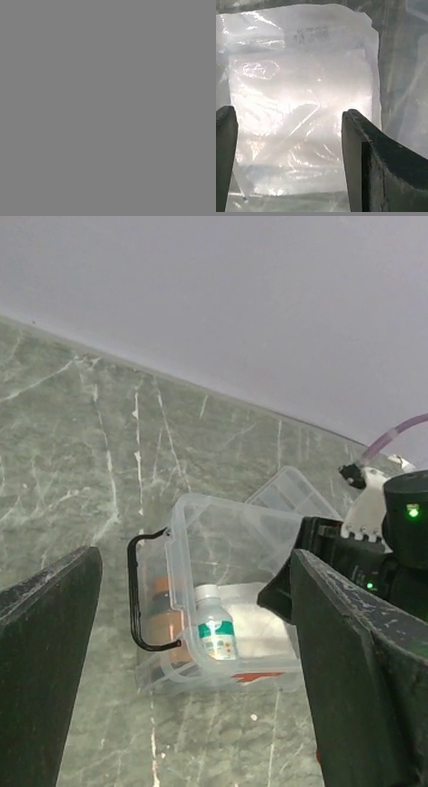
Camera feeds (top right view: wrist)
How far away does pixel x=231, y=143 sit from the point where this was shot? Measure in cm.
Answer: Around 13.9 cm
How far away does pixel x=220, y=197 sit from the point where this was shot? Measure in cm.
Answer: Around 12.1 cm
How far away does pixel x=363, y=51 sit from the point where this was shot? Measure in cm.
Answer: Around 18.8 cm
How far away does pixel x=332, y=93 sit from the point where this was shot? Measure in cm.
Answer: Around 19.2 cm
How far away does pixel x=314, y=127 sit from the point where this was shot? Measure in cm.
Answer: Around 19.8 cm
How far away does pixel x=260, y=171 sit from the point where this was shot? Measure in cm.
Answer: Around 20.8 cm
